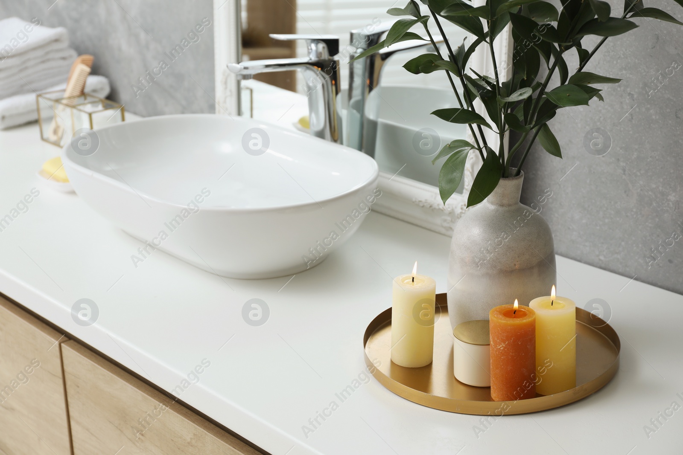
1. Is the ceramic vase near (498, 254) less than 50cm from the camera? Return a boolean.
False
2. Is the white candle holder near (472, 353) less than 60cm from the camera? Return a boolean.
False
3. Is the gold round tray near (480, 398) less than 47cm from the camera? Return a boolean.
False
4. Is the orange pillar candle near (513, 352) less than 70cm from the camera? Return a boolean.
False
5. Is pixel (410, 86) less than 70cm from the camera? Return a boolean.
False
